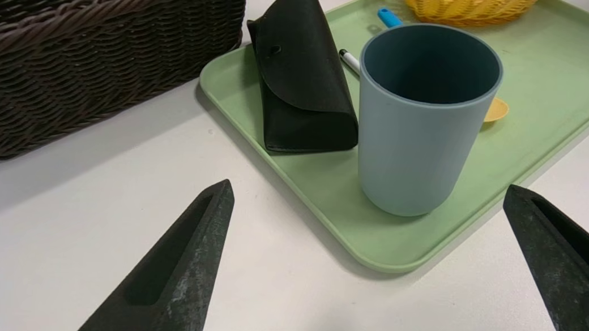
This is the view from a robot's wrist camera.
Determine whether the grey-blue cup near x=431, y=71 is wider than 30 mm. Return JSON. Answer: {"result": true}
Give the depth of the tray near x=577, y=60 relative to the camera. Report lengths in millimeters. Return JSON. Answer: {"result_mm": 364}
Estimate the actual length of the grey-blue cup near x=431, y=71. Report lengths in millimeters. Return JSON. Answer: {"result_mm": 116}
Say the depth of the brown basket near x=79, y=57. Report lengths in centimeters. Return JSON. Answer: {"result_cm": 25.5}
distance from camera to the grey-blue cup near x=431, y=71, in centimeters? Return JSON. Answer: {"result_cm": 23.0}
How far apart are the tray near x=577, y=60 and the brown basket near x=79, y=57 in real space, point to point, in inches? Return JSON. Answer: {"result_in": 17.3}
